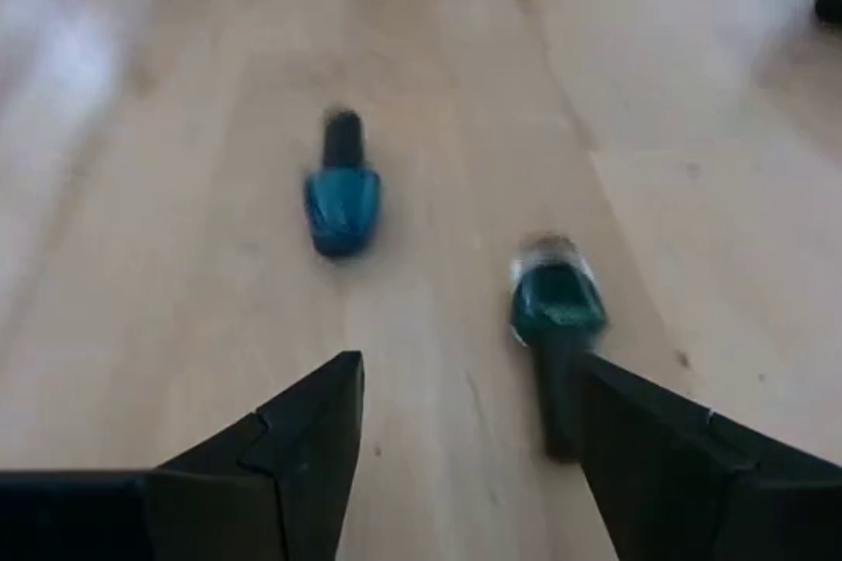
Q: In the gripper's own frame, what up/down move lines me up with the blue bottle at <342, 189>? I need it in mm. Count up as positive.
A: +27
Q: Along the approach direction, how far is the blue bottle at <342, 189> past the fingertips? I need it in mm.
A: 64
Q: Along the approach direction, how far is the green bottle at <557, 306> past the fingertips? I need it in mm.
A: 27
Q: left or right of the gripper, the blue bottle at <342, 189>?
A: left
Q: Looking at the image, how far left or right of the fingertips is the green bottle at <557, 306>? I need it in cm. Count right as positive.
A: +2.8
